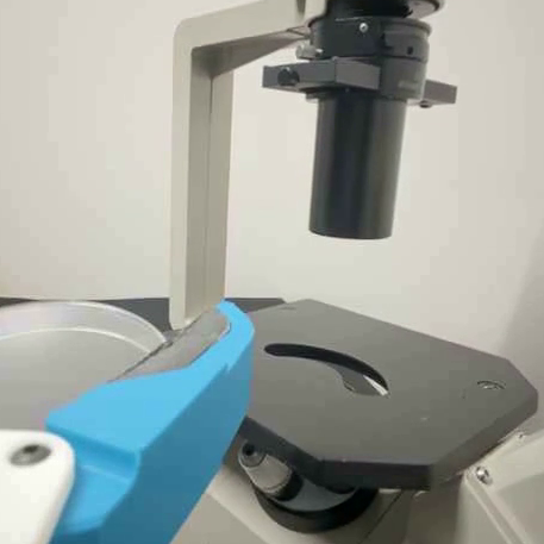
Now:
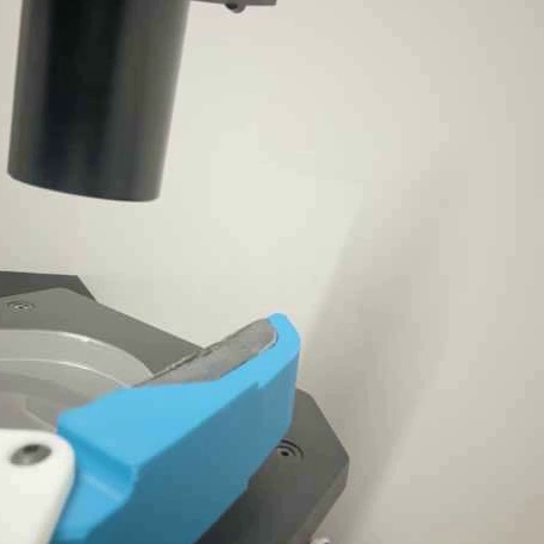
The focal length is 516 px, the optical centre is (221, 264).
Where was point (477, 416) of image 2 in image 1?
out of view
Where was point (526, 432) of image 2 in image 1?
out of view
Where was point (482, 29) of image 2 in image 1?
out of view
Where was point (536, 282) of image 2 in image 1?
out of view
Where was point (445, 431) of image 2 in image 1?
out of view
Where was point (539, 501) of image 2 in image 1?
out of view
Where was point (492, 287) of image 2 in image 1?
out of view
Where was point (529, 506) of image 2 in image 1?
out of view
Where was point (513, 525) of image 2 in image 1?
out of view
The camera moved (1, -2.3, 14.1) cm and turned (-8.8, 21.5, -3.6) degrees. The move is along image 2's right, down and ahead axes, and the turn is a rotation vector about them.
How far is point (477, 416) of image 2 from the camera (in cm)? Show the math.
In image 1: out of view, so can't triangulate
Estimated depth: about 40.9 cm
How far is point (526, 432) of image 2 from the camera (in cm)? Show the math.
In image 1: out of view, so can't triangulate
Estimated depth: about 39.1 cm
